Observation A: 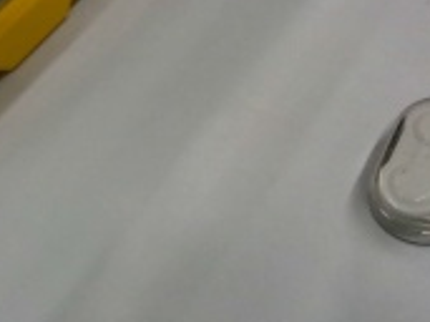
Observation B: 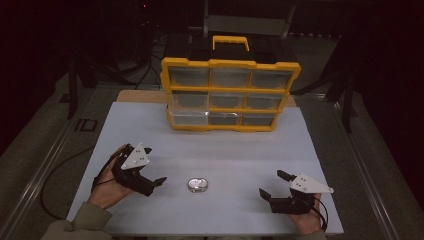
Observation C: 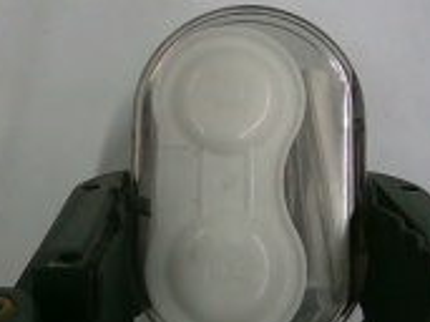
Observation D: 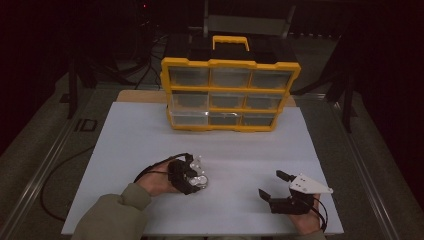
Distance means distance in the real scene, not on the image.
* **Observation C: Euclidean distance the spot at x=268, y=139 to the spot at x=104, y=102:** 55mm.
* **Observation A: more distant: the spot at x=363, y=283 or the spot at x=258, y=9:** The spot at x=258, y=9.
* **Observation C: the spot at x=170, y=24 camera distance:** 130mm.
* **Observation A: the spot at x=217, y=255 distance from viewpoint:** 223mm.
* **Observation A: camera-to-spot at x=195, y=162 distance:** 252mm.
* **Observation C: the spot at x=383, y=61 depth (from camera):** 129mm.
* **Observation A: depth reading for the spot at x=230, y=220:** 232mm.
